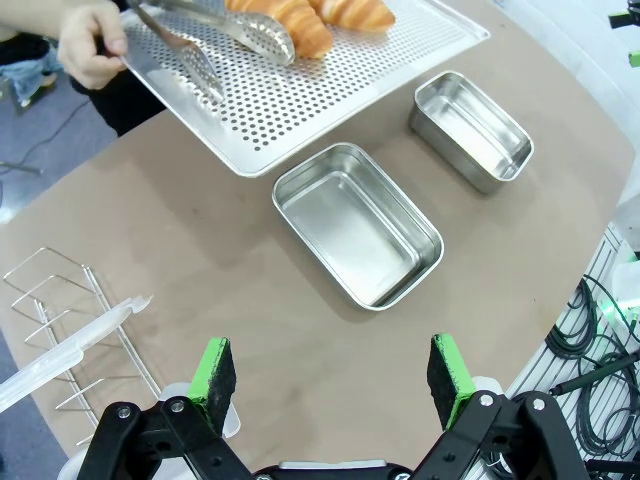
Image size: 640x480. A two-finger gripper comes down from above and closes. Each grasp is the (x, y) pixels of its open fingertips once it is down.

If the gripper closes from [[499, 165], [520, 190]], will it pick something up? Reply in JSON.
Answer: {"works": true}

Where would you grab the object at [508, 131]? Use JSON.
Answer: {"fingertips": [[505, 160], [520, 187]]}

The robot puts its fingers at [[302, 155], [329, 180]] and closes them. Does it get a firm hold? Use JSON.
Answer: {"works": true}

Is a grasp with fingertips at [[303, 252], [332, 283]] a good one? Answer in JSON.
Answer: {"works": false, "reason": "too_narrow"}

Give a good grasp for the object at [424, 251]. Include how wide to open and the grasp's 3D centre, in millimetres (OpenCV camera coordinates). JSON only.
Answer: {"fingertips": [[299, 277], [336, 257]], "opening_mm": 48, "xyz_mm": [-2, 29, 402]}

